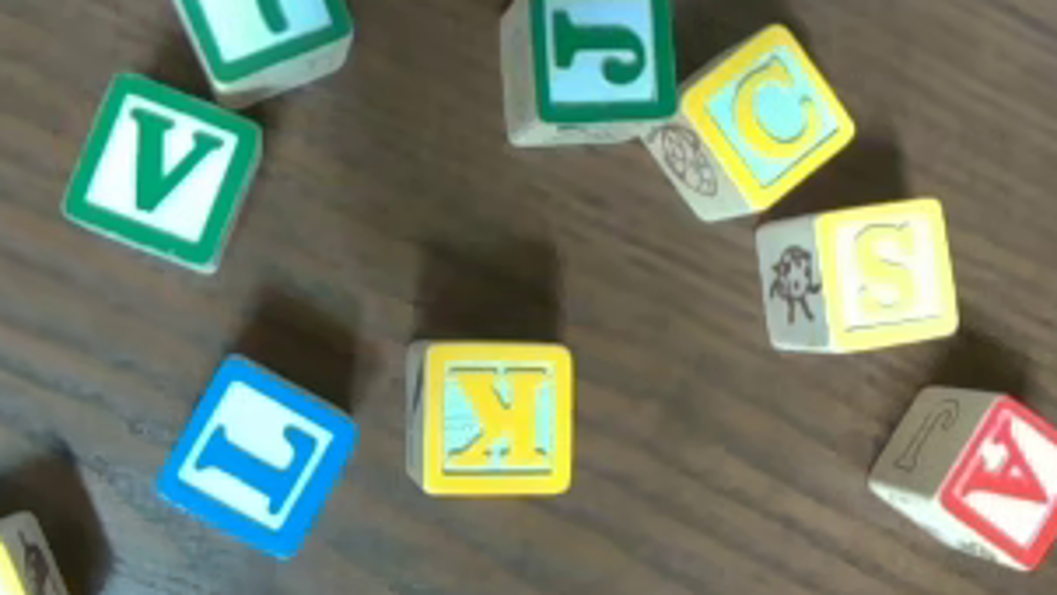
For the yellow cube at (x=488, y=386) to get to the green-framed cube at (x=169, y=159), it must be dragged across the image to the left.
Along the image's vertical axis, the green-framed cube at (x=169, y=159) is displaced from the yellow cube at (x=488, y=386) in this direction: up.
